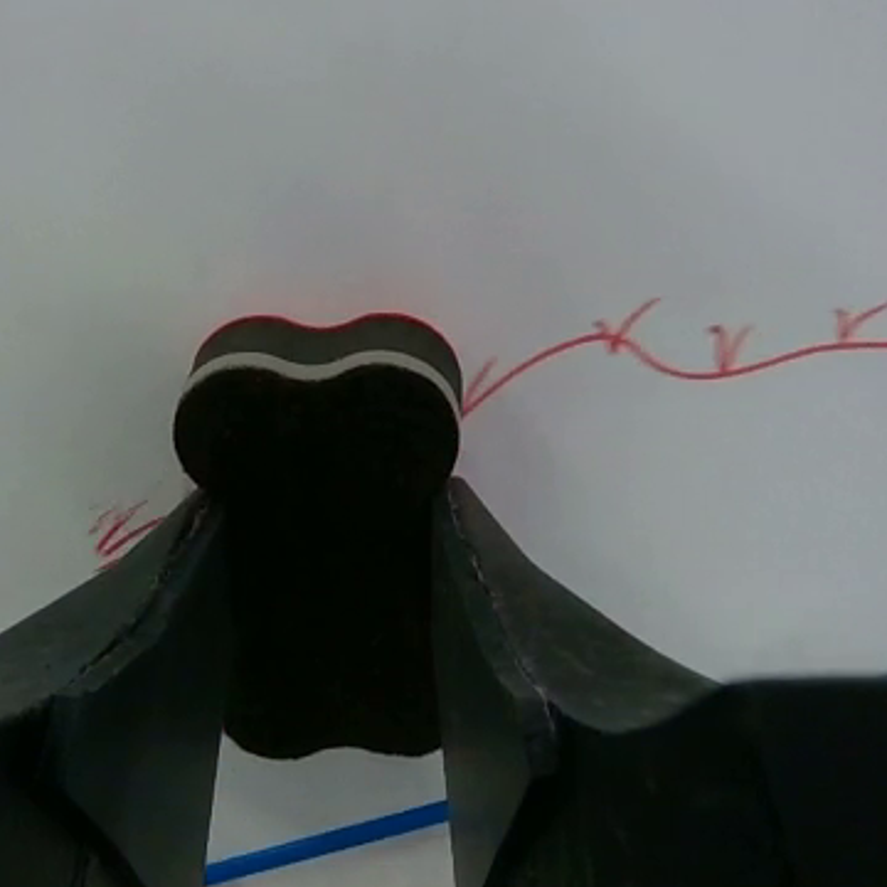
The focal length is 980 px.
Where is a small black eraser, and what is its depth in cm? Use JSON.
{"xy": [314, 498], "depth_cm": 13.5}
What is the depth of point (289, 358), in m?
0.133
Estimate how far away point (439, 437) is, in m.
0.130
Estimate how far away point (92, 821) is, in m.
0.072
